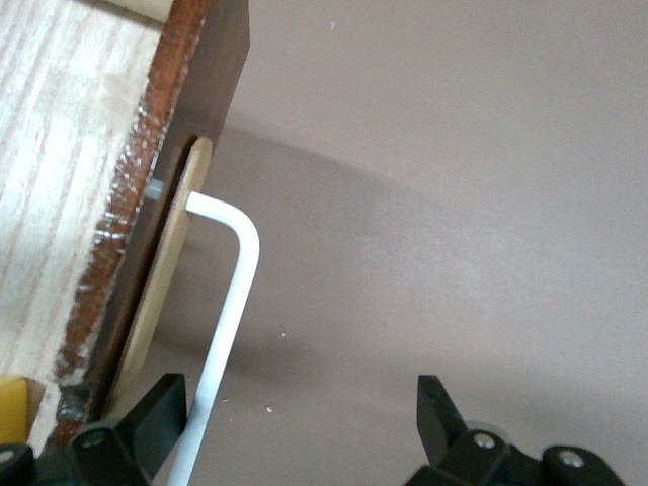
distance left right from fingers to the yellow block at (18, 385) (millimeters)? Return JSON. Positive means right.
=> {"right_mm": -128}
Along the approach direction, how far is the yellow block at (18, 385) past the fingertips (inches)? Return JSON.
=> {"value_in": 0.4}
